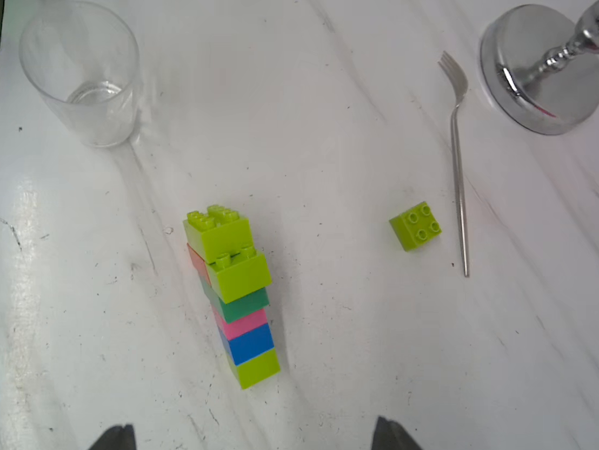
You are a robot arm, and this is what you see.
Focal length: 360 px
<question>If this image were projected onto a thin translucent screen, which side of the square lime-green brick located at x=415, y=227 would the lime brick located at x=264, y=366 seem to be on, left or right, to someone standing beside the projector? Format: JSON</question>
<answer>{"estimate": "left"}</answer>
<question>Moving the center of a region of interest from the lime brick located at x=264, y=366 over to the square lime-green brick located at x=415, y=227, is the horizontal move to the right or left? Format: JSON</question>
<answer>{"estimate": "right"}</answer>
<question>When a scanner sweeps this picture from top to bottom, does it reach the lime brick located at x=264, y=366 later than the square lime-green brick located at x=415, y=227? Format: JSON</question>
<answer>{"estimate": "yes"}</answer>
